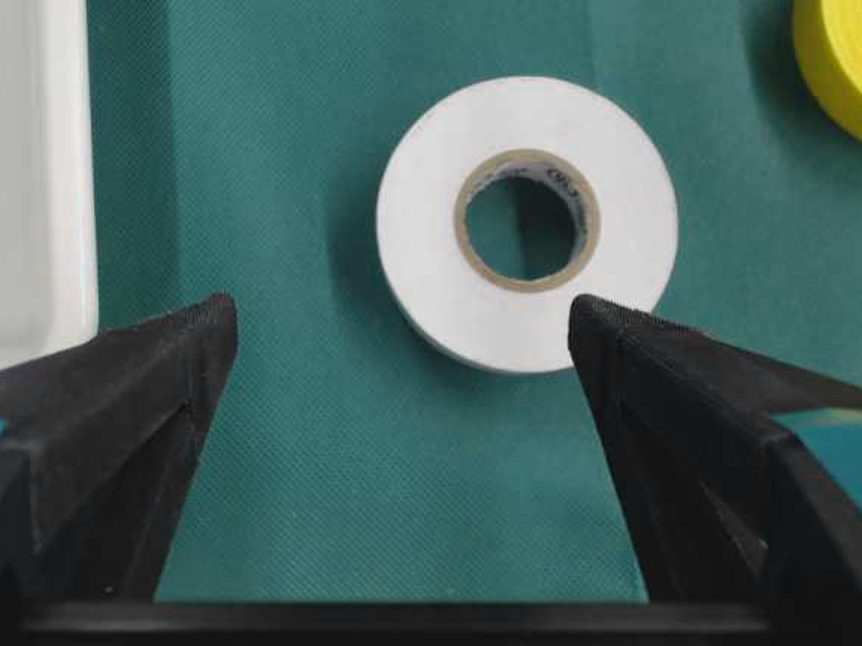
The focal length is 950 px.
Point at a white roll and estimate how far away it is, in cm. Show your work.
Pixel: (549, 130)
Edge pixels: (401, 306), (644, 135)
Span in pixels = √((644 - 401)² + (306 - 135)²) = 297 px
Actual span ≈ 7.6 cm
Depth = focal length · actual span / span in pixels = 950 · 7.6 / 297 = 24.3 cm
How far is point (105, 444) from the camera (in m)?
0.113
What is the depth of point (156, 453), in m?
0.140
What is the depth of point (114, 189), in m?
0.255
